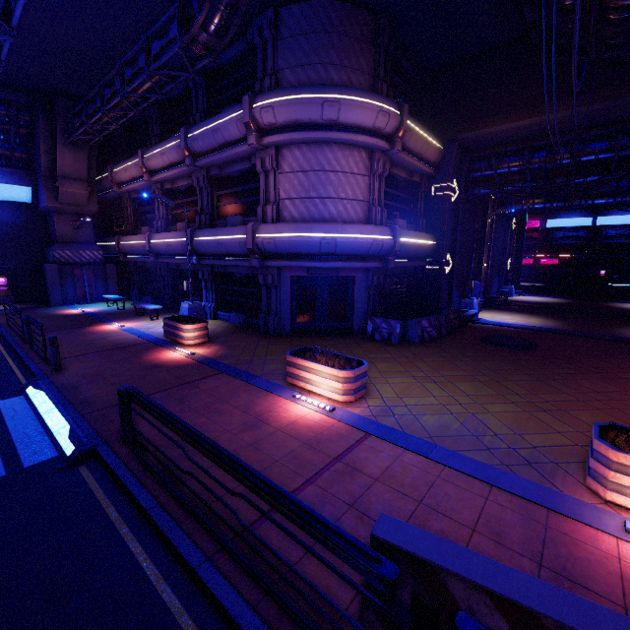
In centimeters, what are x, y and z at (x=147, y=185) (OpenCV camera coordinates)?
(-1056, -814, 1981)

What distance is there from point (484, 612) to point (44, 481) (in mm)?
6249

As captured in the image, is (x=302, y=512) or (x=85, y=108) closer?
(x=302, y=512)

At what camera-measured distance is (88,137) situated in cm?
1784

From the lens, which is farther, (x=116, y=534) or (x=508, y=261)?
(x=508, y=261)

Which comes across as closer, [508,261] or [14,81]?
[14,81]

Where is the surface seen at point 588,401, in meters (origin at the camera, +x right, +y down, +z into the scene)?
(6.70, 2.11, 7.73)

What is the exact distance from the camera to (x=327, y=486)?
475 cm

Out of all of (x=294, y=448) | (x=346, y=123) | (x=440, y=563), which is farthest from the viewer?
(x=346, y=123)

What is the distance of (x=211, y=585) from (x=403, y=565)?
80.3 inches

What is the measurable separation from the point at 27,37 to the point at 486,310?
27.8 m

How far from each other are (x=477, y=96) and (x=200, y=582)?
19326 millimetres

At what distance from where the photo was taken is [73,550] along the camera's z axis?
12.8 ft

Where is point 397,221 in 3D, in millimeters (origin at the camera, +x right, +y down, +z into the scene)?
(3939, -4457, 15094)

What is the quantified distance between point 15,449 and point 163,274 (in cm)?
1527

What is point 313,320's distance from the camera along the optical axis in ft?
46.1

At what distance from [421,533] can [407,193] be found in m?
16.1

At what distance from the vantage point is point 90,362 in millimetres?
10086

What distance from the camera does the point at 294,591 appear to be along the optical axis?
3.27 meters

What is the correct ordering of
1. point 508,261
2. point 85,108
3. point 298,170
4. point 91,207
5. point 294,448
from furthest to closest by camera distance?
point 508,261, point 91,207, point 85,108, point 298,170, point 294,448

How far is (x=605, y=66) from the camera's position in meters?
11.9

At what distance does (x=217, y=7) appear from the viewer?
9273 millimetres

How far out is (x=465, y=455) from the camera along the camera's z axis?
18.1ft
